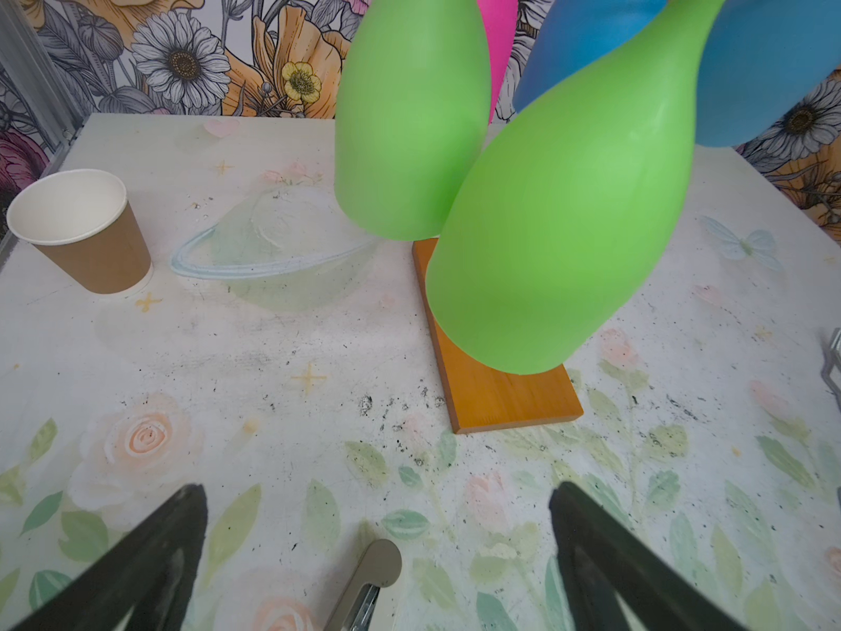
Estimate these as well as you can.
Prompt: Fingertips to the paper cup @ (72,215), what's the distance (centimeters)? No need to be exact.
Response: roughly 40 cm

